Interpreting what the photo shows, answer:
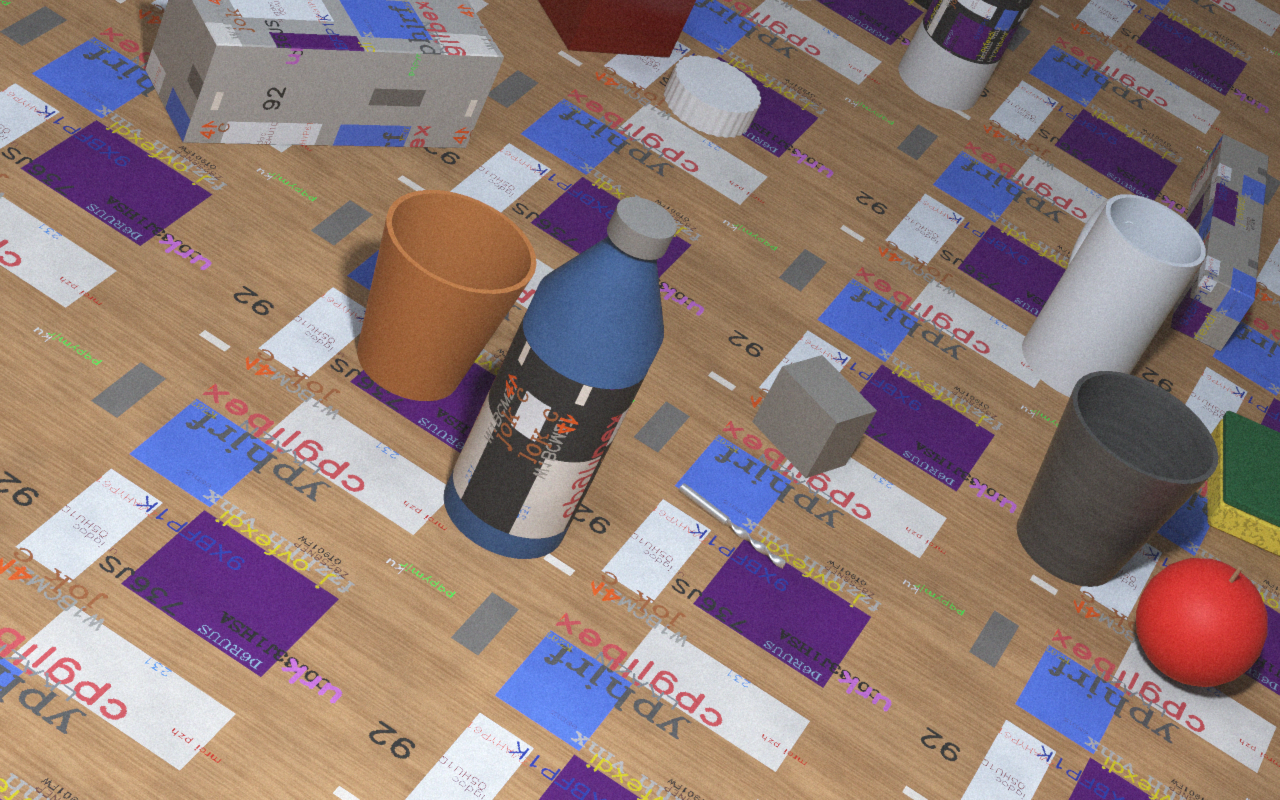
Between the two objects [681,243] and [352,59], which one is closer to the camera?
[352,59]

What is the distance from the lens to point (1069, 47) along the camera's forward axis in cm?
203.6

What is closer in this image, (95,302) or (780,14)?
(95,302)

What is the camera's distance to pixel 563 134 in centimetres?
168.7

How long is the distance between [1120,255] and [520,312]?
36.4 centimetres

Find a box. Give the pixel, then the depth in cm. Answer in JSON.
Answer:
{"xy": [1226, 240], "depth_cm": 180.7}

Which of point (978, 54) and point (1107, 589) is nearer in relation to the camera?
point (1107, 589)

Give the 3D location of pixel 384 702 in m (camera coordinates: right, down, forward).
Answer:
(-0.118, 0.139, 1.269)

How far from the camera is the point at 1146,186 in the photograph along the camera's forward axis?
1921 mm

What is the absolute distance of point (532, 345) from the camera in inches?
51.66

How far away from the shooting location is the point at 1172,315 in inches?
70.95

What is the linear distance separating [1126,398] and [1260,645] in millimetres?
160

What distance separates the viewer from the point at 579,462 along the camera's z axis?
1343 mm

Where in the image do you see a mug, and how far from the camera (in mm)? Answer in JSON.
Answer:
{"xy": [1113, 291], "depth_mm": 1636}

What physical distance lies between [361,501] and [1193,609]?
1.476ft

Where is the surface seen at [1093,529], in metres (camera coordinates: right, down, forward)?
(0.248, 0.071, 1.508)

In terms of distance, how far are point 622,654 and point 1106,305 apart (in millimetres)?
444

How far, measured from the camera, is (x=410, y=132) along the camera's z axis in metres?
1.604

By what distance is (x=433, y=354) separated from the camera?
1415mm
